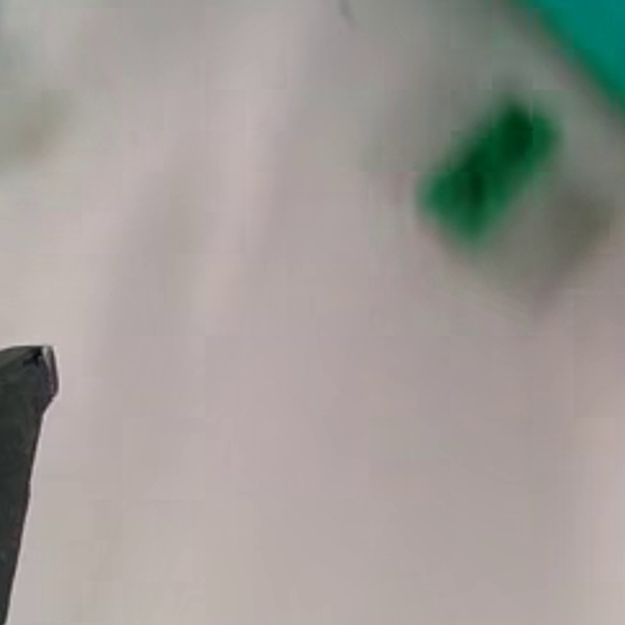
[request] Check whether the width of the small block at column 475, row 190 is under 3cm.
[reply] yes
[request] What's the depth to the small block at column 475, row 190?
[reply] 21.3cm or so.
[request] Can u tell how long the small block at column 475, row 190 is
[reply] Around 3.2cm, longest side.
